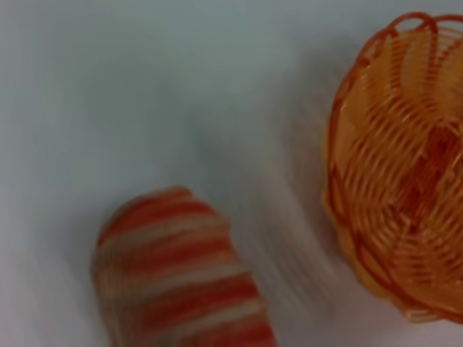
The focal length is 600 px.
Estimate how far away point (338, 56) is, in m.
0.352
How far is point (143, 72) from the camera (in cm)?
30.5
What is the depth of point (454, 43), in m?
0.329
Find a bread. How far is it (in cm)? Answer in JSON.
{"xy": [180, 278], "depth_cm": 21.9}
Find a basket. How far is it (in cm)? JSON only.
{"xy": [408, 189], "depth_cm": 29.7}
